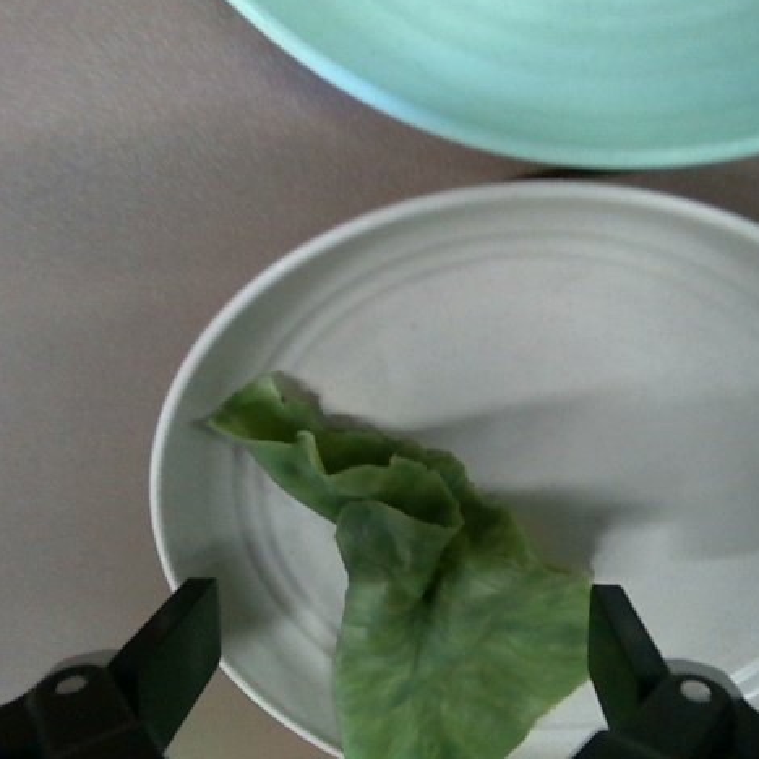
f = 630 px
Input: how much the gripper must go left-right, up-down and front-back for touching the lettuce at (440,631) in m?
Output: right: 0.009 meters, down: 0.012 meters, forward: 0.013 meters
